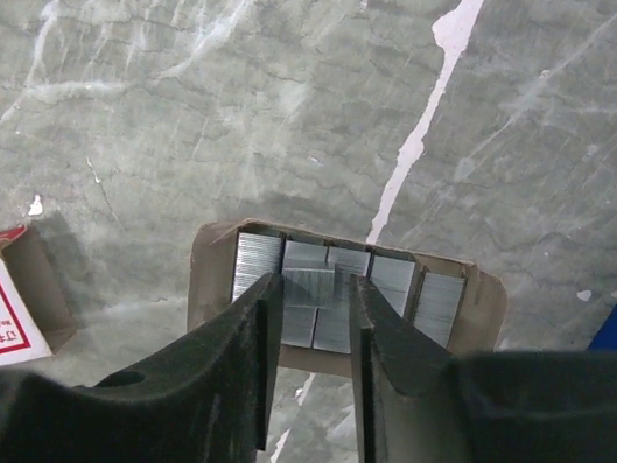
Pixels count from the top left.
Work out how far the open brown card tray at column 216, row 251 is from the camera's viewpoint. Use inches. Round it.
6 inches
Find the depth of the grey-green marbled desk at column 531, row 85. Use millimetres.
138 millimetres
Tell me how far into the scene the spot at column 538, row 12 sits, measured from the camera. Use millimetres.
132 millimetres
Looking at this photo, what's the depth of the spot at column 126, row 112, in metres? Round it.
0.15 metres
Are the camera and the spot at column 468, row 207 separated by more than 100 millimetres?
yes
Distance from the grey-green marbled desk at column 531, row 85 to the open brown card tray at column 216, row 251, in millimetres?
102 millimetres
